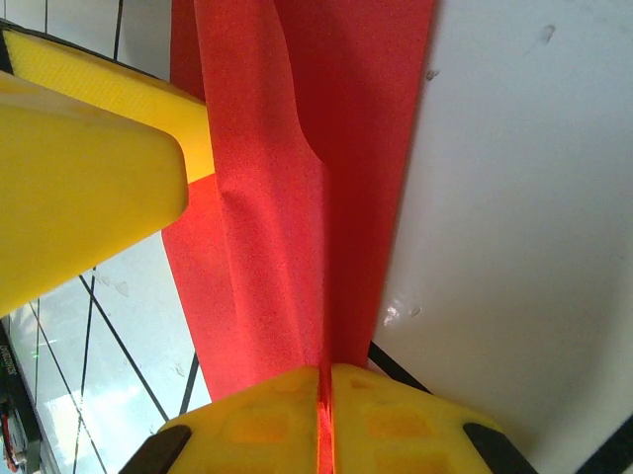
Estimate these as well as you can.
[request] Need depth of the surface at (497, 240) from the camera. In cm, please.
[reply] 6.7 cm
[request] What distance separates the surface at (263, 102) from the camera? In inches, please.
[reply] 3.8 in
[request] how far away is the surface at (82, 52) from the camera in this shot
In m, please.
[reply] 0.111 m
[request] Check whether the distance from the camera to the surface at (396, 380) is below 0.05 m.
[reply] Nope
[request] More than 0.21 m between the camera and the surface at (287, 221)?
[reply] Nope
